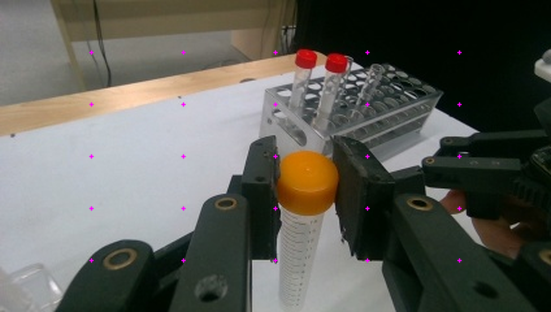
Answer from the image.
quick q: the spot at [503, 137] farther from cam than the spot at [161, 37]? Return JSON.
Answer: {"estimate": false}
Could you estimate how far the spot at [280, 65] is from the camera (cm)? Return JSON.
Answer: {"estimate_cm": 60.8}
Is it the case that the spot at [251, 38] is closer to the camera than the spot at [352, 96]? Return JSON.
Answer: {"estimate": false}
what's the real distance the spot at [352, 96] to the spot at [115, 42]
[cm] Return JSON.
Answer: {"estimate_cm": 225.4}
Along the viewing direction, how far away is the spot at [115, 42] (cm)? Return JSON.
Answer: {"estimate_cm": 205.2}
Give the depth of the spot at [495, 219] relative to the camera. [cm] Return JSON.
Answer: {"estimate_cm": 17.9}
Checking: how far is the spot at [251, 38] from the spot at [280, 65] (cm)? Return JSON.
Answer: {"estimate_cm": 146.5}
